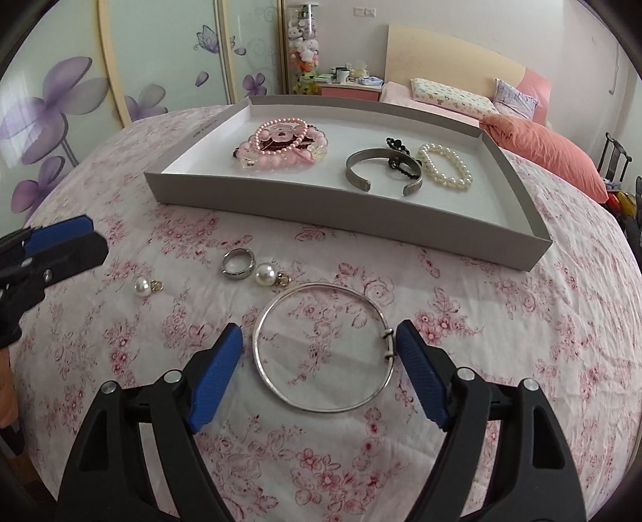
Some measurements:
3D dist point (x=487, y=80) to point (x=193, y=186) (millimetres):
2268
dist point (x=246, y=85) to point (x=478, y=359) (millimetres):
1868
farther from viewpoint point (x=210, y=71) vs point (x=246, y=85):
point (x=246, y=85)
point (x=487, y=80) vs point (x=122, y=171) nearer camera:
point (x=122, y=171)
